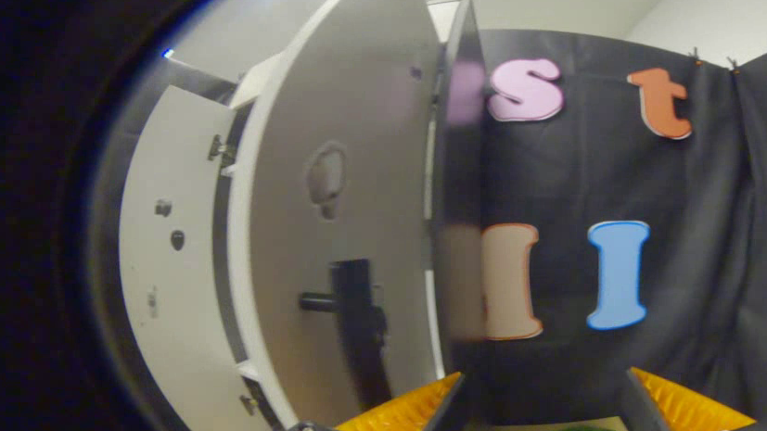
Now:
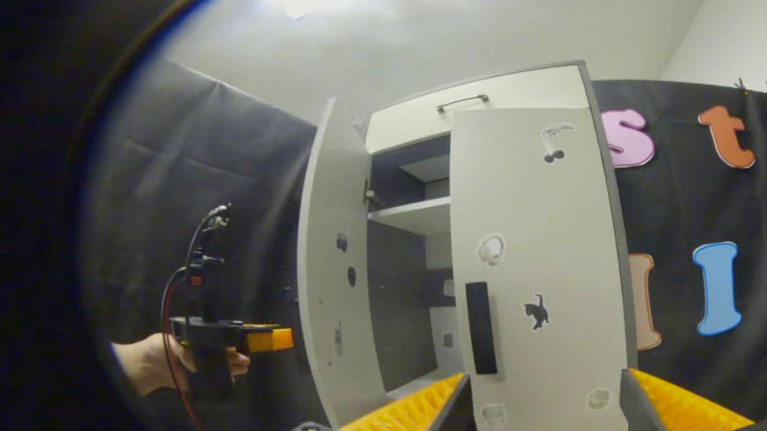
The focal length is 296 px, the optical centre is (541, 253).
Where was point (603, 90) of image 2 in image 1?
[520, 39]
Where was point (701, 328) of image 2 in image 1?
[593, 320]
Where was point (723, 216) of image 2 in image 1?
[637, 191]
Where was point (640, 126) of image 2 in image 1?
[551, 78]
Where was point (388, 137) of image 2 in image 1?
[251, 89]
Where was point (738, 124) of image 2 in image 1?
[679, 91]
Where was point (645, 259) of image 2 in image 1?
[527, 230]
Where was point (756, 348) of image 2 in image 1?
[660, 351]
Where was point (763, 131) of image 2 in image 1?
[709, 104]
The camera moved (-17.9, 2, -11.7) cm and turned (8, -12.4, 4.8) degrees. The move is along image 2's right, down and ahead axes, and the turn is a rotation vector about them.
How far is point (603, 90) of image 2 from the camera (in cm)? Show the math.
Same point in image 1: (520, 39)
Lens distortion: too large to triangulate
Estimated depth ≈ 87.1 cm
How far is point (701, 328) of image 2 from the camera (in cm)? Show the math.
Same point in image 1: (593, 320)
Lens distortion: too large to triangulate
Estimated depth ≈ 77.1 cm
